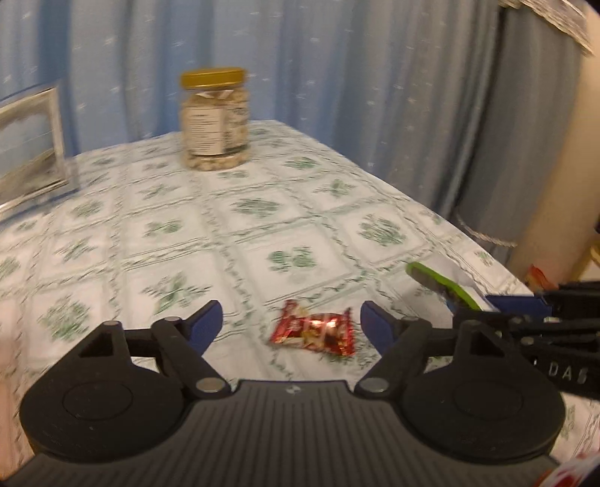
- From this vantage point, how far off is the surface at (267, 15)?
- ~0.468 m
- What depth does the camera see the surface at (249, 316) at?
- ~0.189 m
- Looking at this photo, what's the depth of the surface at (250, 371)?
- ~0.156 m
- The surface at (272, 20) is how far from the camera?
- ~0.479 m
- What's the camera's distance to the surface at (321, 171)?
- ~0.378 m
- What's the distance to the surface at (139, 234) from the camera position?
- ~0.248 m
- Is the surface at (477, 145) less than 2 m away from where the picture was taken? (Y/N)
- Y
